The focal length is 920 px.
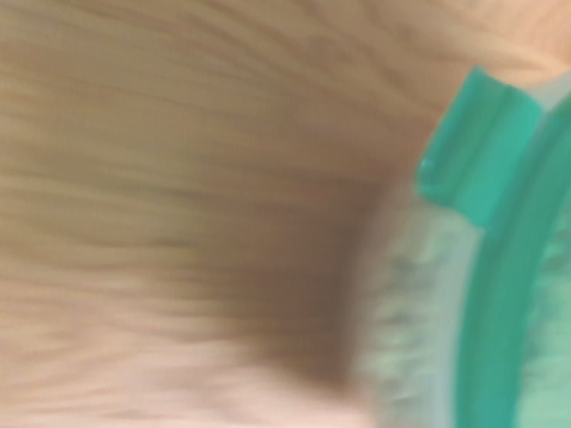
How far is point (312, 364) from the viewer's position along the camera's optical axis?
0.29 meters

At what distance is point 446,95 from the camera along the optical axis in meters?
0.31

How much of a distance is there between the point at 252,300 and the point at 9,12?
4.01 inches

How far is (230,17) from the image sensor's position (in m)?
0.25

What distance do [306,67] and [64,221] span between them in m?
0.09

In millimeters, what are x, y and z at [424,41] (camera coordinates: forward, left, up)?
(304, -46, 57)

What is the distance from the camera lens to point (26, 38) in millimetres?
219

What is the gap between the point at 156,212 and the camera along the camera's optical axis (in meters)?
0.24

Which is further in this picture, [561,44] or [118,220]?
[561,44]

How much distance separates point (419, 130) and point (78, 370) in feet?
0.45

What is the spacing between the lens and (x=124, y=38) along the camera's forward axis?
235 millimetres

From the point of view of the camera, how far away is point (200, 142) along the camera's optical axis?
0.25m

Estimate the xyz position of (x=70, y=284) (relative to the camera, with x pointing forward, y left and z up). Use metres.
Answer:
(0.232, 0.053, -0.017)

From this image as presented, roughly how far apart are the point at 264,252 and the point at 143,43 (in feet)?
0.23

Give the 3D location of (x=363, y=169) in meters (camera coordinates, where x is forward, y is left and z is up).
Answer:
(0.291, -0.024, 0.014)

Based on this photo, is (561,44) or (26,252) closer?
(26,252)

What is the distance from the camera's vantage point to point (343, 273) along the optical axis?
28.9 cm

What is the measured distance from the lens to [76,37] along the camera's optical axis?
227mm

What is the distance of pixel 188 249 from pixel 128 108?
0.04 metres

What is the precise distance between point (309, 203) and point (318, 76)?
0.124 ft
